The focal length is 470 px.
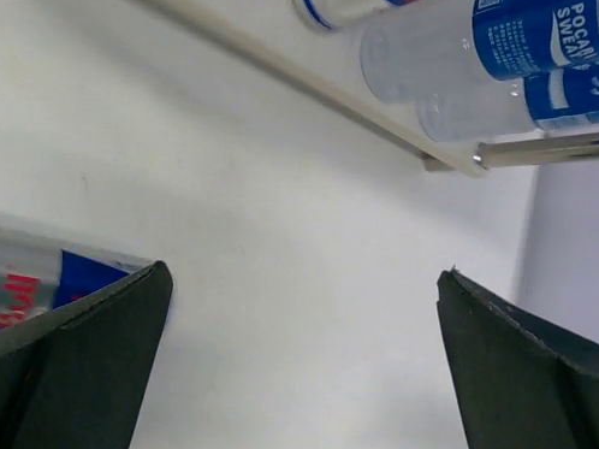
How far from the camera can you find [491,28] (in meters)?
0.277

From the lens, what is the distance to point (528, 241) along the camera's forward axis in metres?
0.763

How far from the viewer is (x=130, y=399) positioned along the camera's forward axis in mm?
123

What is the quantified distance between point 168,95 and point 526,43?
23.0 centimetres

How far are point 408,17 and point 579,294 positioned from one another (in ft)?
1.858

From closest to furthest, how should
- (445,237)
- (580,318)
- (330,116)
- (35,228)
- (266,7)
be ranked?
(35,228), (266,7), (330,116), (445,237), (580,318)

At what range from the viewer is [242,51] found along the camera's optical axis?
0.361 m

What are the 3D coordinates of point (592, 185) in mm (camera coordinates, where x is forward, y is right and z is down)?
(741, 478, -63)

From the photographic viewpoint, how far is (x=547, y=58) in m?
0.270

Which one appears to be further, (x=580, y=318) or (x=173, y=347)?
(x=580, y=318)

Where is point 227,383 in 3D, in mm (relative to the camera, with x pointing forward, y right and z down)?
(359, -54, 120)

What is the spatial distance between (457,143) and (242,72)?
0.222m

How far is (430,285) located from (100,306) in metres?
0.475

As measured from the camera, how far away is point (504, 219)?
0.664m

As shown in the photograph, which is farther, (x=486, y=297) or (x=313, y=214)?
(x=313, y=214)

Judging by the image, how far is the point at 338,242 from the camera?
43.5cm

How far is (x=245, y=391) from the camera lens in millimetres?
370

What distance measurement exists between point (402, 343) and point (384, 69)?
0.293 metres

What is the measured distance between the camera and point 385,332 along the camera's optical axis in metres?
0.484

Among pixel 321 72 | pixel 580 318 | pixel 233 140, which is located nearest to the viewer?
pixel 321 72

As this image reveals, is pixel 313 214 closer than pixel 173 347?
No

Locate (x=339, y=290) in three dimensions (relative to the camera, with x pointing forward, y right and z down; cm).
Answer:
(43.7, 3.8, 6.1)

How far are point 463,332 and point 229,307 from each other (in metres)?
0.258
